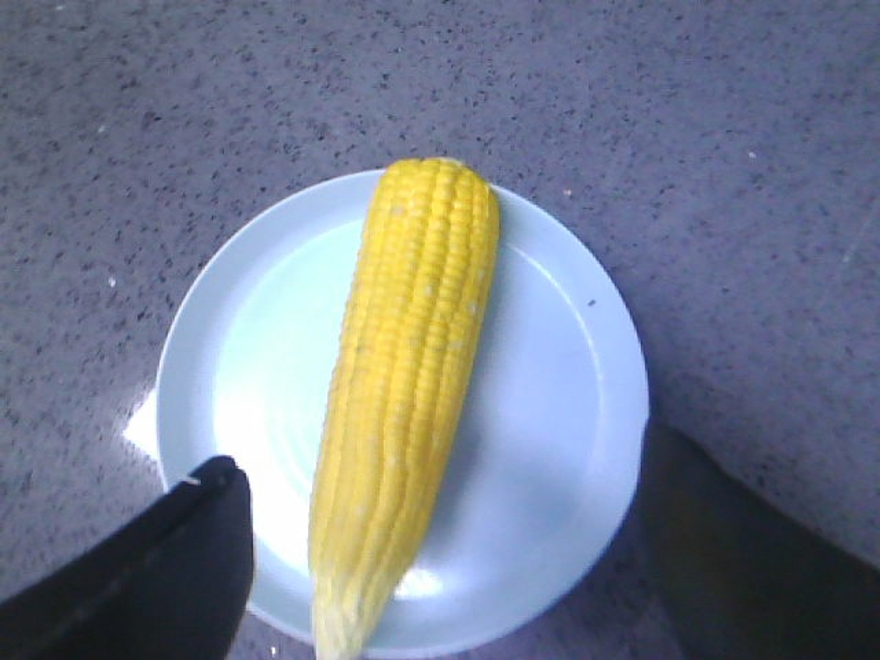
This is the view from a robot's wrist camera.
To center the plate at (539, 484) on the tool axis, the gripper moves 1.4 inches to the right and 3.2 inches down.
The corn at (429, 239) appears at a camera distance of 9.2 inches.
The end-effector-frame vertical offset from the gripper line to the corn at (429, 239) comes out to 0.5 inches up.
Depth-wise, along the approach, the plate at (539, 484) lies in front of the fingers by 4.9 inches.
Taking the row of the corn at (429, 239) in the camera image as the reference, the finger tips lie below it.
